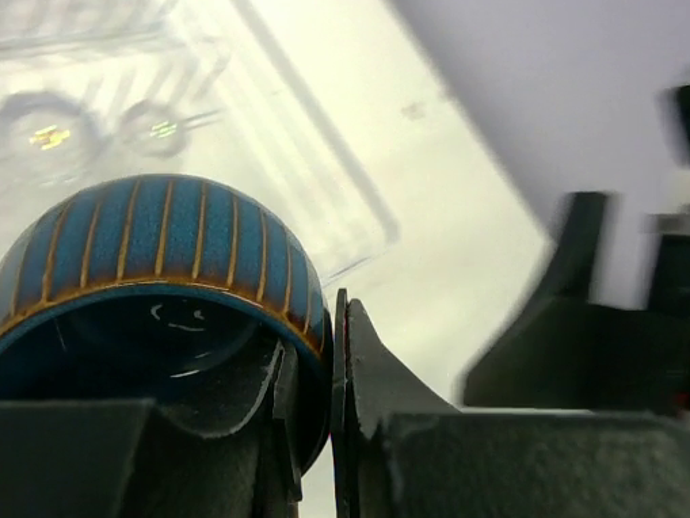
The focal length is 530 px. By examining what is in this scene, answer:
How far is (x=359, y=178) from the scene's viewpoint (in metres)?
0.603

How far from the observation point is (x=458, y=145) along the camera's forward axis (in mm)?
727

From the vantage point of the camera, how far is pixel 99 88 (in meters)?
0.481

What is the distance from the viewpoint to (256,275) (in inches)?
4.33

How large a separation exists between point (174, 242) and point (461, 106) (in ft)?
2.405

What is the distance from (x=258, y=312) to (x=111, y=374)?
5.9cm

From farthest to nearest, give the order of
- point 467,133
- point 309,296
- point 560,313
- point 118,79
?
1. point 467,133
2. point 118,79
3. point 560,313
4. point 309,296

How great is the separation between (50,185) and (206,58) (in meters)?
0.300

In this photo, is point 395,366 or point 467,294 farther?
point 467,294

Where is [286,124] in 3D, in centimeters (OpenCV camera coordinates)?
(-6.4, -14.9, 58.0)

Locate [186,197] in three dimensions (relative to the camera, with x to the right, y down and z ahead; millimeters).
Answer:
(-35, -14, 118)

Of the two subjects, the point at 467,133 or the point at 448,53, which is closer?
the point at 467,133

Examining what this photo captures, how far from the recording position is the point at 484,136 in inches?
31.94

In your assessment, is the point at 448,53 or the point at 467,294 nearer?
the point at 467,294

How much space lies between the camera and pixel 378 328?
0.531 metres

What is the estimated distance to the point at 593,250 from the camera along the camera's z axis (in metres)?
0.231

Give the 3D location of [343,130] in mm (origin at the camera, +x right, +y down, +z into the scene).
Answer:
(-2, -151, 622)

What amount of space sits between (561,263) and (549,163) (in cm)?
57.7

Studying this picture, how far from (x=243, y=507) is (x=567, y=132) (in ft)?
2.469

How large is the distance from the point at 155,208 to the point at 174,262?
18 millimetres

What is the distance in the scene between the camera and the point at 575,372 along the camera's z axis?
23.3cm

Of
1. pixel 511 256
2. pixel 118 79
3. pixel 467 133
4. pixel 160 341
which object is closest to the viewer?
pixel 160 341

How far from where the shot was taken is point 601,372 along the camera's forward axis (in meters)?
0.231
